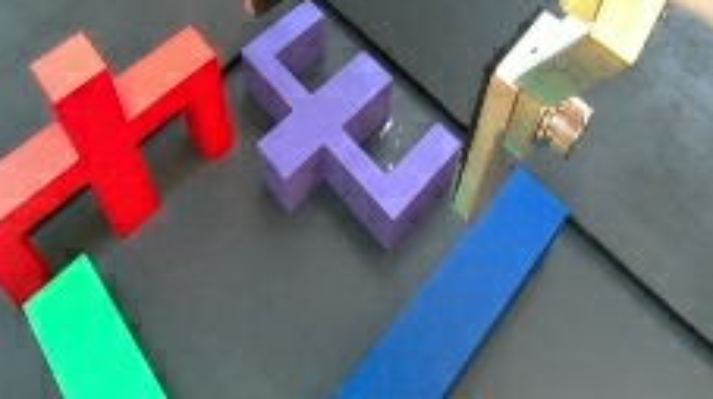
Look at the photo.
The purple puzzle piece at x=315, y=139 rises 30 mm from the table.
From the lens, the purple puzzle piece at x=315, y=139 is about 326 mm away.
